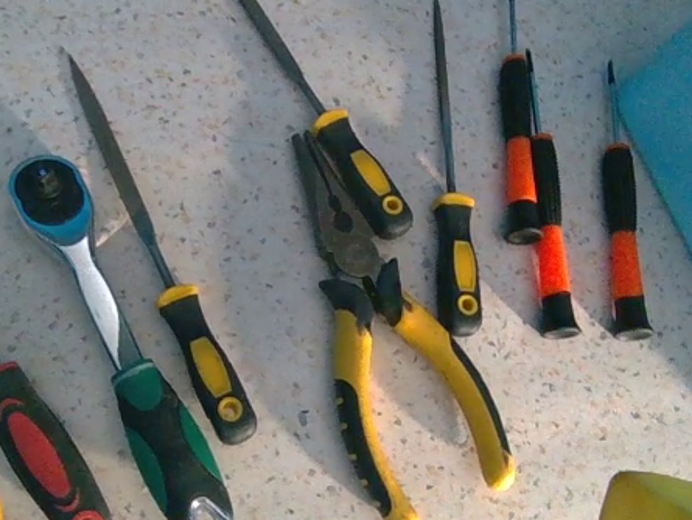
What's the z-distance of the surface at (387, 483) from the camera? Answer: 214 millimetres
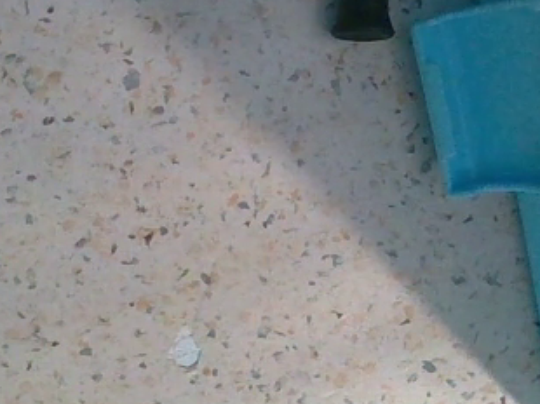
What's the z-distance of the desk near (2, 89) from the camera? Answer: 153 millimetres
